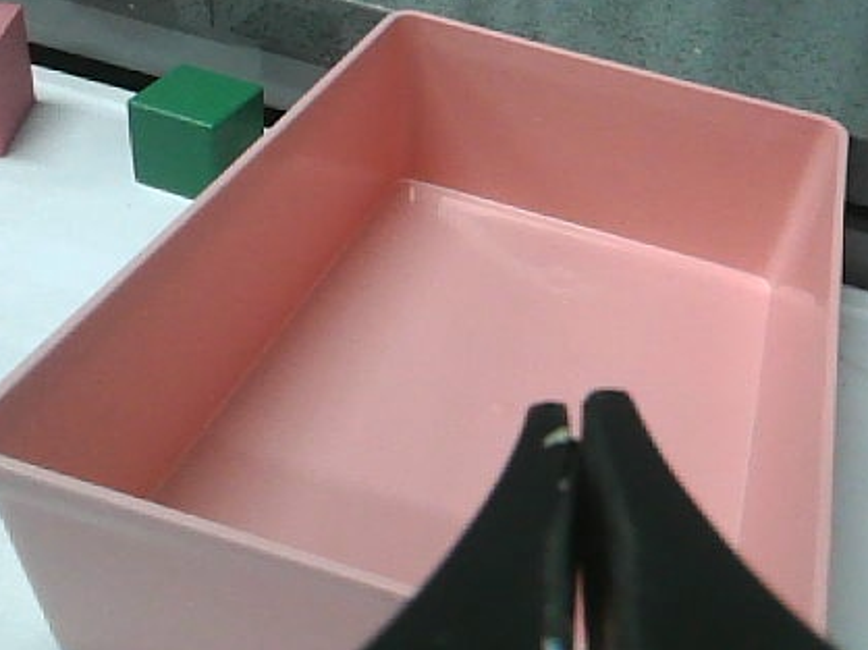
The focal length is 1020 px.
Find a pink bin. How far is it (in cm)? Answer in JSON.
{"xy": [489, 225], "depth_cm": 55.0}
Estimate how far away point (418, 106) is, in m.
0.546
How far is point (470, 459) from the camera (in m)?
0.417
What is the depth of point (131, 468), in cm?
36.0
